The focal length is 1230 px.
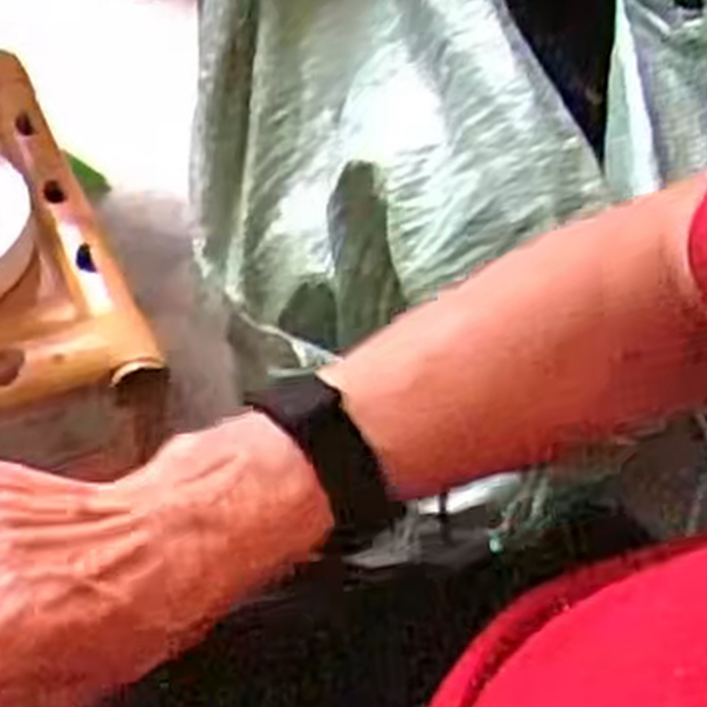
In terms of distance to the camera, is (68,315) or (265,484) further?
(68,315)

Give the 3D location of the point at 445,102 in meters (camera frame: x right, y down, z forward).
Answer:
(0.052, -0.146, 0.720)

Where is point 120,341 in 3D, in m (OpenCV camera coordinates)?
(-0.149, -0.007, 0.776)

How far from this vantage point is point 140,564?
1.210 feet

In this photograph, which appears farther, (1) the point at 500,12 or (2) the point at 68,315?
(2) the point at 68,315

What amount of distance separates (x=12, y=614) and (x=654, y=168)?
460 mm

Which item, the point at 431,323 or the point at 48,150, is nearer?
the point at 431,323

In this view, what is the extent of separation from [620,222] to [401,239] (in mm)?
294

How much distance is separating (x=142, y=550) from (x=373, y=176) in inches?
16.29

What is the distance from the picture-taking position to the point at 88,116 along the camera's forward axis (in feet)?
5.349

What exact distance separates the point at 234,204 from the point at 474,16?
8.01 inches

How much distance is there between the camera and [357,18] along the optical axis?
823 millimetres

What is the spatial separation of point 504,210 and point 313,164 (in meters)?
0.185

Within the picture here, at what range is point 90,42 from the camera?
160.4 centimetres

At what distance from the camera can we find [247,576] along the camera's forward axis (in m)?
0.392

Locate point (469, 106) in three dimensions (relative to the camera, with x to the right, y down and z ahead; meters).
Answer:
(0.064, -0.139, 0.697)

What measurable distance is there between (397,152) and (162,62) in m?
0.999

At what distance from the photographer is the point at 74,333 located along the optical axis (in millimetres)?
780

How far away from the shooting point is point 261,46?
828 mm

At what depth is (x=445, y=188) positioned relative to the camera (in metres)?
0.707

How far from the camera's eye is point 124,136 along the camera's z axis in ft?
5.458

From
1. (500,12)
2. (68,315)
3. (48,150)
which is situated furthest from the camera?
(48,150)

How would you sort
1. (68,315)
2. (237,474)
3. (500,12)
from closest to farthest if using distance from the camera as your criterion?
1. (237,474)
2. (500,12)
3. (68,315)
